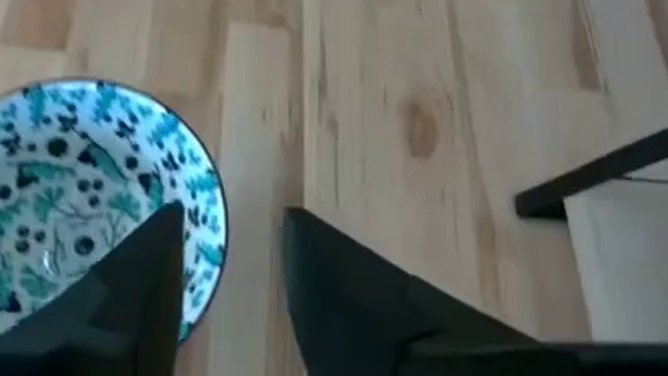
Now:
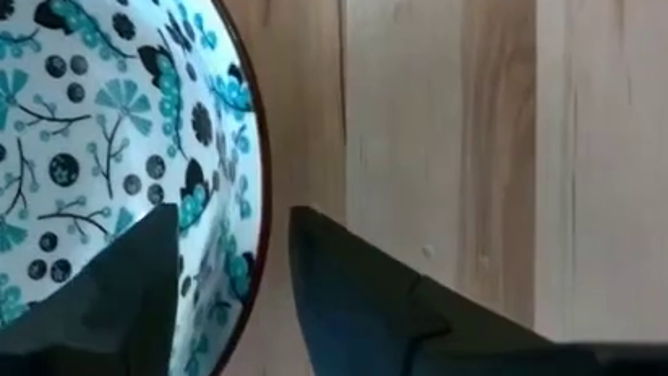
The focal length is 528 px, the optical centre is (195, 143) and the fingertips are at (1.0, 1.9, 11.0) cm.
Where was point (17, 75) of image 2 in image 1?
[58, 190]
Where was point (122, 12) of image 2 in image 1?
[133, 155]
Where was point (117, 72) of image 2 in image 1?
[122, 188]
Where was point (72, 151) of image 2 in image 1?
[90, 234]
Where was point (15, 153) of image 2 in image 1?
[52, 236]
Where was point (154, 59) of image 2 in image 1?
[148, 179]
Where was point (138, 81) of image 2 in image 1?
[135, 193]
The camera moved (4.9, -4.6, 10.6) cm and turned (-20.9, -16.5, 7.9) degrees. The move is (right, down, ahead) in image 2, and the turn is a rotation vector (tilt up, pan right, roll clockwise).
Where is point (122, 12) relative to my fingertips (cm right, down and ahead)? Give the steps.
Match in image 1: (133, 155)
Lens distortion: small
With the camera's turn undone = (133, 155) rotated by (20.9, 16.5, -7.9) degrees = (277, -48)
Shift in x = 277 − 122 = 155 px
Pixels from centre = 277 − 195 = 82 px
Depth = (focal length × move right − pixels from centre × move ahead) ÷ shift = (528 × 4.9 − 82 × 10.6) ÷ 155 = (2587.2 − 869.2) ÷ 155 = 1718 ÷ 155 = 11.1 cm
Right of the camera = (x − centre x) × depth ÷ focal length = (122 − 195) × 11.1 ÷ 528 = -1.5 cm
Down from the camera = (y − centre y) × depth ÷ focal length = (12 − 143) × 11.1 ÷ 528 = -2.8 cm
Offset = (right, down, depth) − fingertips = (-1.5, -2.8, 11.1) − (1.0, 1.9, 11.0) = (-2.5, -4.7, 0.1) cm
Is that point where the fingertips would close? no
